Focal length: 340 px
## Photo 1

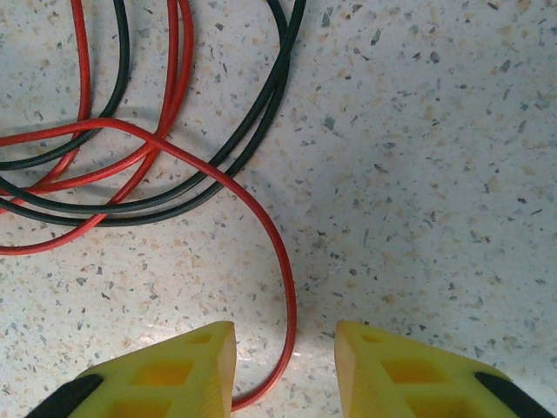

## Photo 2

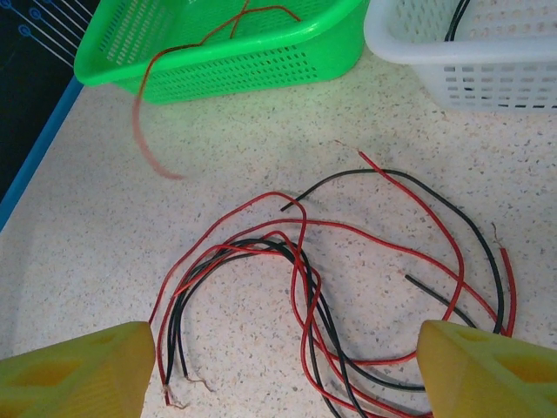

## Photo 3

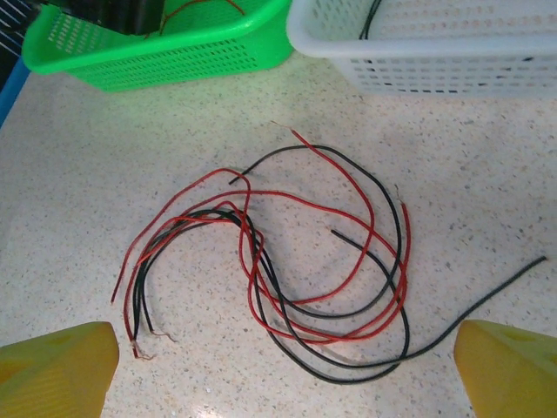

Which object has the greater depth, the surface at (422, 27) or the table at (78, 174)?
the table at (78, 174)
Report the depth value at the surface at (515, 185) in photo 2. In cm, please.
24.0 centimetres
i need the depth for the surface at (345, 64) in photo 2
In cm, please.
32.6 centimetres
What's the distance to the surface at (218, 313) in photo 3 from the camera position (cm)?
32.4 centimetres
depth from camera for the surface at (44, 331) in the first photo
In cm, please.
13.7 centimetres
